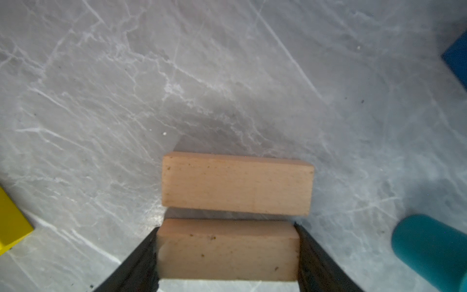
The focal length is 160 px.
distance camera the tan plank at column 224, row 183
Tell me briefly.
Roughly 81 mm from the viewpoint.
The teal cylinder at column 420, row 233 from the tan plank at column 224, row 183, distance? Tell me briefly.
About 110 mm apart.
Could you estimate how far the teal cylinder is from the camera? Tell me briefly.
The depth is 88 mm.
